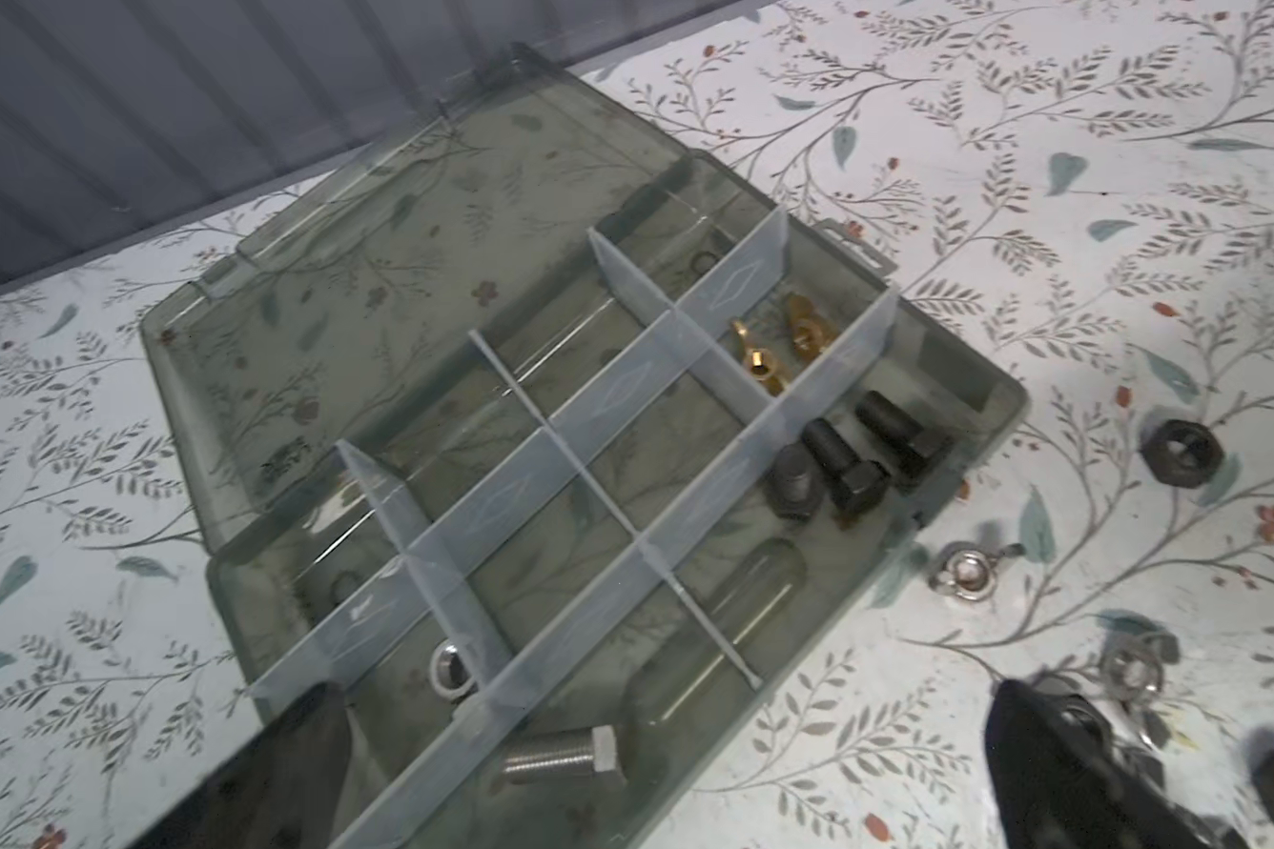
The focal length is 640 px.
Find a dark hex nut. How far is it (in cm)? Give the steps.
Position in the image: (1182, 454)
Opposite edges: (1157, 479), (1207, 429)
Size in the image = √((1207 - 1157)² + (479 - 429)²) = 71 px
Physical size ≈ 2.8 cm
Depth = focal length × physical size / size in the image = 640 × 2.8 / 71 = 25.2 cm
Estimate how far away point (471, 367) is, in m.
0.314
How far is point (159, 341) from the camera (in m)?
0.400
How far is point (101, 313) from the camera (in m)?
0.425
